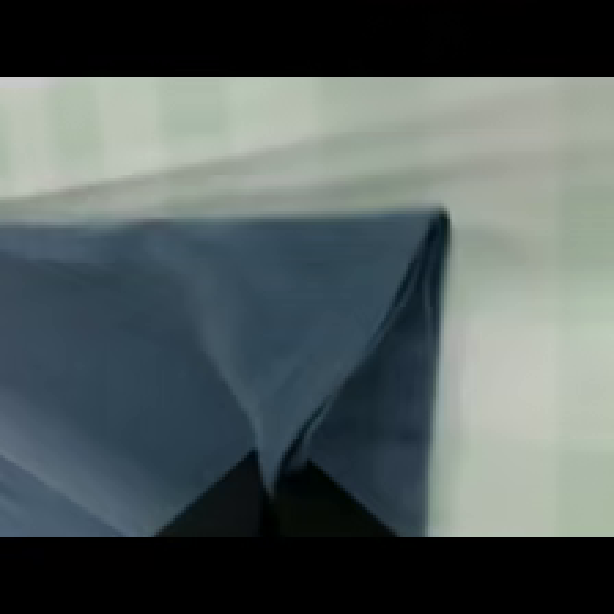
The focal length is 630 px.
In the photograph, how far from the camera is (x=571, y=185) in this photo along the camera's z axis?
180mm

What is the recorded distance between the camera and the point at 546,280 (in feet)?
0.627

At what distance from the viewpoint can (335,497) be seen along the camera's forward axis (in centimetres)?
15.1

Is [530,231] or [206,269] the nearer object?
[530,231]

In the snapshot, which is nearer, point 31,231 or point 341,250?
point 341,250

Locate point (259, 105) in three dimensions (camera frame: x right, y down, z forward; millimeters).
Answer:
(-3, -88, 236)

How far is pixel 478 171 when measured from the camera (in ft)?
0.638

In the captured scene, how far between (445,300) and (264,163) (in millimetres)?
87

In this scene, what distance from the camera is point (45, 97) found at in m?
0.308

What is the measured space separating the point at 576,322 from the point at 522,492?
6.3cm

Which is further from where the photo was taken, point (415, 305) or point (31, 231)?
point (31, 231)

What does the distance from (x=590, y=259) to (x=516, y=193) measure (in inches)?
1.13

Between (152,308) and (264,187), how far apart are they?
3.15 inches

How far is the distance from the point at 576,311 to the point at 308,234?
9.6 cm

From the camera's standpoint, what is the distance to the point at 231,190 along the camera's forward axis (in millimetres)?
254

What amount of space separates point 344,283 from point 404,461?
0.231ft

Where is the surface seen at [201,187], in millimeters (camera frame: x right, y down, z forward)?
(-27, -64, 263)

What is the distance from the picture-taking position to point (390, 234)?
21.7 centimetres

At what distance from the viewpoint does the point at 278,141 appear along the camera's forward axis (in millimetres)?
235

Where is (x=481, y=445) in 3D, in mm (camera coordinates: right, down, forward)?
(75, 36, 219)

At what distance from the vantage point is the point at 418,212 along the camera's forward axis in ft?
0.686
